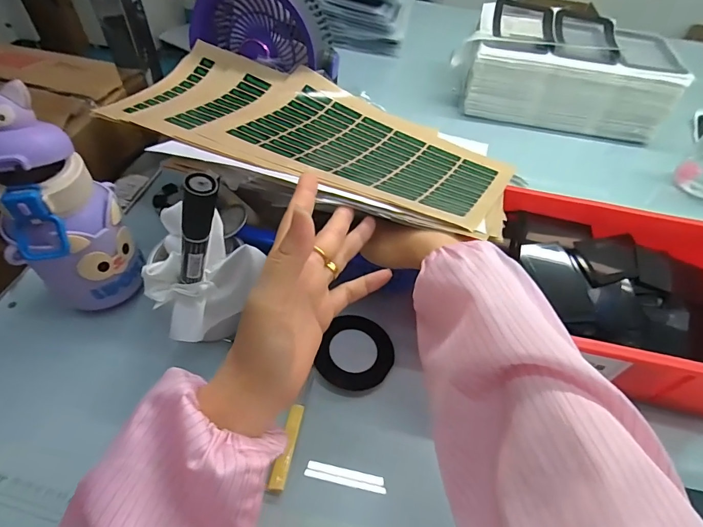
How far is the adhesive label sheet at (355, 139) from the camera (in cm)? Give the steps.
Endpoints: (202, 127), (489, 214)
Physical size ≈ 31.1 cm
Apparent size = √((489 − 202)² + (214 − 127)²) = 300 px
Focal length ≈ 390 px
Distance from the camera = focal length × physical size ÷ apparent size = 390 × 31.1 ÷ 300 = 40.4 cm
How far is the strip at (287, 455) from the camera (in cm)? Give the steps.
Endpoints: (298, 404), (273, 493)
Physical size ≈ 7.9 cm
Apparent size = √((298 − 273)² + (493 − 404)²) = 92 px
Distance from the camera = focal length × physical size ÷ apparent size = 390 × 7.9 ÷ 92 = 33.5 cm
